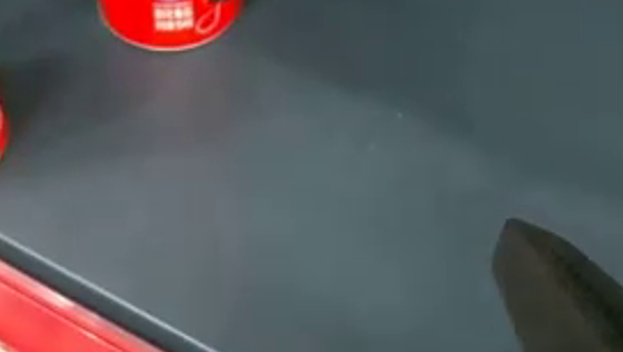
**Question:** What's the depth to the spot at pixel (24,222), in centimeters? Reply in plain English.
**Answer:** The depth of the spot at pixel (24,222) is 27.8 centimeters.

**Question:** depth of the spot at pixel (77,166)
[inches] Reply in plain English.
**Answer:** The spot at pixel (77,166) sits 11.7 inches from the camera.

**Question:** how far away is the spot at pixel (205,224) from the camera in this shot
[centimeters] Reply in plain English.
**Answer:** The camera is separated from the spot at pixel (205,224) by 28.9 centimeters.

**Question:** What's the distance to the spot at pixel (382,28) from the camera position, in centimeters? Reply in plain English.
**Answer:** Seen from the camera, the spot at pixel (382,28) lies at a depth of 35.9 centimeters.

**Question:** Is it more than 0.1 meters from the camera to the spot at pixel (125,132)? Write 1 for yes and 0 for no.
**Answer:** 1

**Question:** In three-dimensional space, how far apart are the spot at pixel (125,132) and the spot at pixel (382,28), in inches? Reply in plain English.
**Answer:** As the crow flies, the spot at pixel (125,132) to the spot at pixel (382,28) is 4.9 inches.

